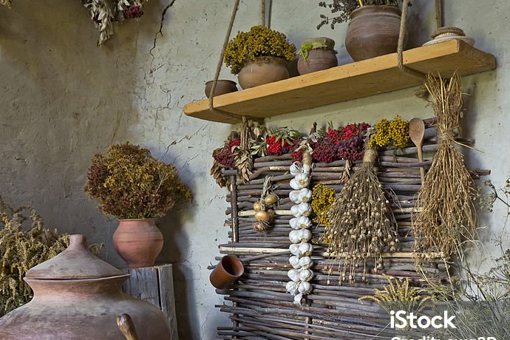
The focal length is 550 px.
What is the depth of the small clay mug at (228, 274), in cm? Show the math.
Edge pixels: (238, 258), (215, 288)
Real size across the line of sight ~ 21.0 cm
Apparent size = sqrt((238 - 215)**2 + (288 - 258)**2) = 38 px
Distance from the camera = focal length * real size / apparent size = 550 * 21.0 / 38 = 303.9 cm
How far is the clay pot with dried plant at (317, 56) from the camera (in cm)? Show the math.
Edge pixels: (297, 61), (338, 61)
Real size across the line of sight ~ 19.4 cm
Apparent size = 338 - 297 = 41 px
Distance from the camera = focal length * real size / apparent size = 550 * 19.4 / 41 = 260.2 cm
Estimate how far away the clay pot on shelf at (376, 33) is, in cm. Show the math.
Edge pixels: (345, 34), (399, 34)
Real size across the line of sight ~ 23.2 cm
Apparent size = 399 - 345 = 54 px
Distance from the camera = focal length * real size / apparent size = 550 * 23.2 / 54 = 236.3 cm
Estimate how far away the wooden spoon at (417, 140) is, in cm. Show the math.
Edge pixels: (421, 119), (421, 184)
Real size across the line of sight ~ 28.0 cm
Apparent size = 184 - 119 = 65 px
Distance from the camera = focal length * real size / apparent size = 550 * 28.0 / 65 = 236.9 cm
